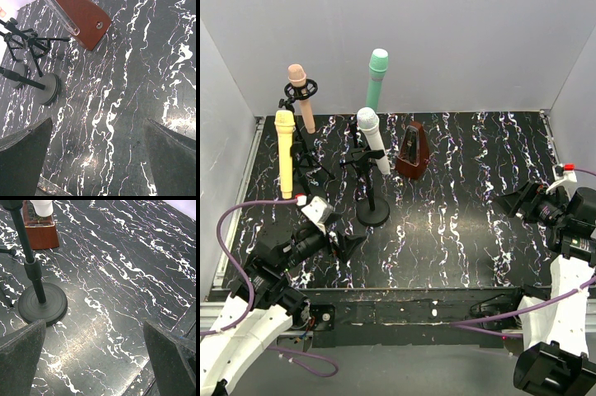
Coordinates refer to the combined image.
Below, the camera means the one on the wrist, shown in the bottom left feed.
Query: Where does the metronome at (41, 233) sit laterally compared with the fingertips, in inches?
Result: left 5.6 inches
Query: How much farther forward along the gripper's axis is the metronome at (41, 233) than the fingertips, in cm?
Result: 33.6 centimetres
